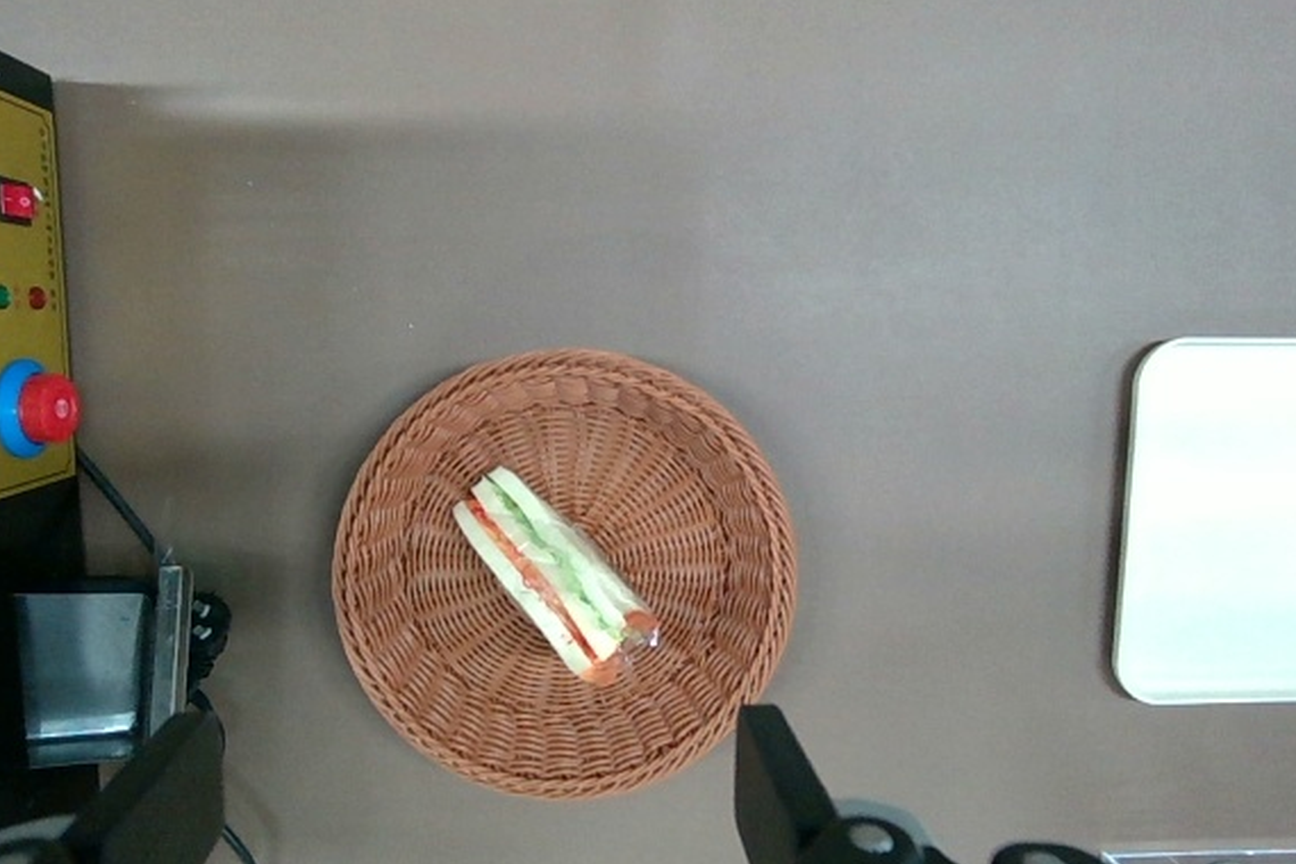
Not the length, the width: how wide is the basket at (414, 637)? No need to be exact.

0.29 m

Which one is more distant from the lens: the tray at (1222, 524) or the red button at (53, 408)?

The tray

